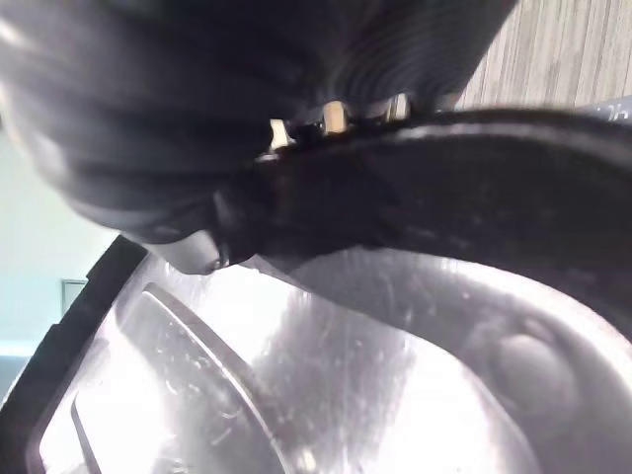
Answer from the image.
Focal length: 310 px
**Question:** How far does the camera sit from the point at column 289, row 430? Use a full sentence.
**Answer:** From where the picture was taken, the point at column 289, row 430 is about 11.8 centimeters away.

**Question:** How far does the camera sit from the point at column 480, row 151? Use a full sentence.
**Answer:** From where the picture was taken, the point at column 480, row 151 is about 9.2 centimeters away.

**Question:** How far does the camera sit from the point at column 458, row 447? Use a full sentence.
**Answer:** From where the picture was taken, the point at column 458, row 447 is about 9.7 centimeters away.

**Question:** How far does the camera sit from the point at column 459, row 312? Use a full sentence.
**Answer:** From where the picture was taken, the point at column 459, row 312 is about 10.3 centimeters away.

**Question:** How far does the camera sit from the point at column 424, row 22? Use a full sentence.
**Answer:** From where the picture was taken, the point at column 424, row 22 is about 7.0 centimeters away.

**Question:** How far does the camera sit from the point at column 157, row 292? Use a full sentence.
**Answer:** From where the picture was taken, the point at column 157, row 292 is about 19.3 centimeters away.

